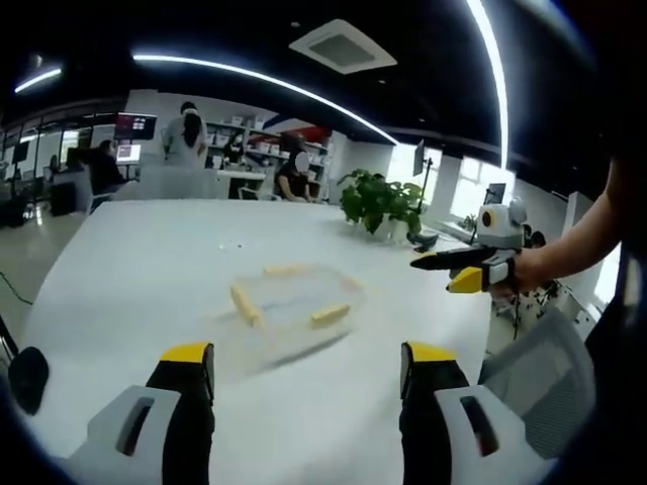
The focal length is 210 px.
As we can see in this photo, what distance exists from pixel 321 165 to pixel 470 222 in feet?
14.64

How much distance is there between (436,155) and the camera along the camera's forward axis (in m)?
4.95

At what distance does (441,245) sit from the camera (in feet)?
3.72

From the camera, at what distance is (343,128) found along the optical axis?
586.0cm

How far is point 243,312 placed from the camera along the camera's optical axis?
0.22 m

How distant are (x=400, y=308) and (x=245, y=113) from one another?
577.4 centimetres

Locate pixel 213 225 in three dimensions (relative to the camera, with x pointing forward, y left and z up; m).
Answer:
(0.628, 0.327, 0.059)

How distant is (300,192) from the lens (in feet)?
7.32

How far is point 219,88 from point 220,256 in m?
5.32

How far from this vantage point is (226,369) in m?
0.20

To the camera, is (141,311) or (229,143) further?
(229,143)

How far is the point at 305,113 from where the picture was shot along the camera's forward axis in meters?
5.21

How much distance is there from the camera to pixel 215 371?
190 millimetres

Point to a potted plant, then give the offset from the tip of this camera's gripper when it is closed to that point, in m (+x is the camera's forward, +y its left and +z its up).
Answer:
[379, 202], offset (0.642, -0.238, 0.206)

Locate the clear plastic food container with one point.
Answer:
[288, 303]

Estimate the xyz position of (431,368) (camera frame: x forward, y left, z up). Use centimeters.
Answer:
(7.1, -4.9, -5.3)

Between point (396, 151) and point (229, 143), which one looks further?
point (396, 151)

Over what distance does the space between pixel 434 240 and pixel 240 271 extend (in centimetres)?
90.5

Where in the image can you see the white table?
(131, 273)

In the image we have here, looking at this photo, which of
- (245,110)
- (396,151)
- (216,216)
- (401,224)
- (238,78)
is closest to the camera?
(216,216)
